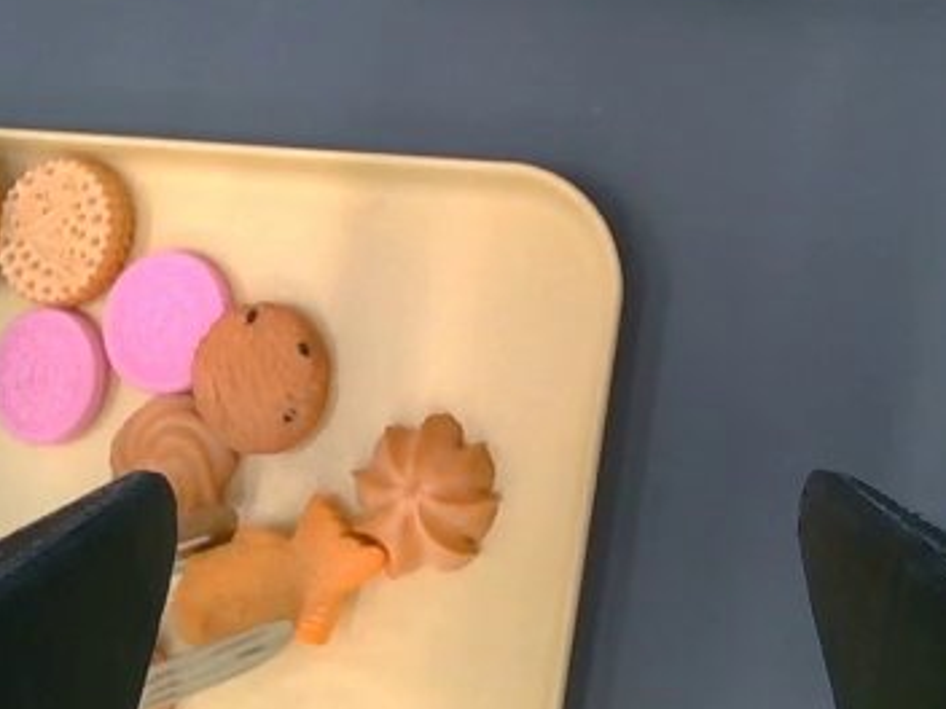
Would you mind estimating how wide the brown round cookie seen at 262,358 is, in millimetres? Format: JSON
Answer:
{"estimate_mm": 41}
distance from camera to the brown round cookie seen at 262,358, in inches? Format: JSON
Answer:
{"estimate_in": 12.0}
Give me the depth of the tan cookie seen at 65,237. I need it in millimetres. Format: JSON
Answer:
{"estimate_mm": 328}
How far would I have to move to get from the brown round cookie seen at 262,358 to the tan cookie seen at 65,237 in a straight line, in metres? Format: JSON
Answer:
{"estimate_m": 0.081}
